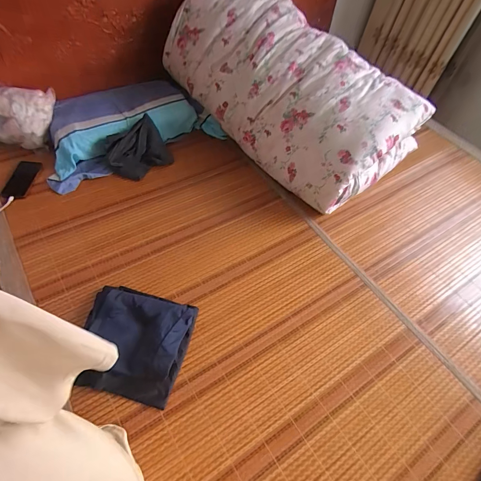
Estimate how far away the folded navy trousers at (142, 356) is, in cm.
73.7
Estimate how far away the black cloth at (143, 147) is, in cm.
107.9
